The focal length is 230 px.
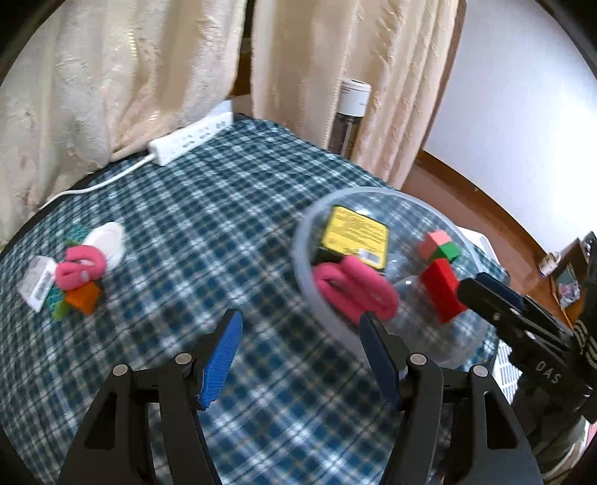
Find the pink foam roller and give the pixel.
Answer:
[355,287]

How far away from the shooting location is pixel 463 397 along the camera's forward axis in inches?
2.10

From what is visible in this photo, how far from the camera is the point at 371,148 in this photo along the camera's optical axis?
39.63 inches

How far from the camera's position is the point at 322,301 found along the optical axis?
168 mm

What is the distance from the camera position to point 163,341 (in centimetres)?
16.0

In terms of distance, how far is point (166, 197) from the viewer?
10.71 inches

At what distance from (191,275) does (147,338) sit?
0.248ft

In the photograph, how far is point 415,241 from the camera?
27.0 centimetres

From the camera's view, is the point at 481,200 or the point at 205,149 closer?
the point at 205,149

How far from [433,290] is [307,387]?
0.162m

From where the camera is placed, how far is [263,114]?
49.9 cm

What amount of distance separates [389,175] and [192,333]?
147.7 centimetres

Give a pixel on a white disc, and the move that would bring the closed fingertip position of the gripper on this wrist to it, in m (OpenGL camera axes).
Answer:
[108,238], offset (-0.214, 0.051, -0.062)

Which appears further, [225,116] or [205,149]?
[225,116]

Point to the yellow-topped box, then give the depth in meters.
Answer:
[355, 232], 0.212 meters

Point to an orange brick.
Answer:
[84, 298]

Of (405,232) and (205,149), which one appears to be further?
(205,149)

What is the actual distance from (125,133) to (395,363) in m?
0.497

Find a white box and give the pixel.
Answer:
(36, 285)

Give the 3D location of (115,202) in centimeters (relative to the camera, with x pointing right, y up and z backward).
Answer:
(-27.6, 7.6, -25.8)

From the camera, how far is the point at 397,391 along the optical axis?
6.2cm

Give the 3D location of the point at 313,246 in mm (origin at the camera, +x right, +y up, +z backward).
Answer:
(12, 6, -205)

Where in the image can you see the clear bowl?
(309,291)
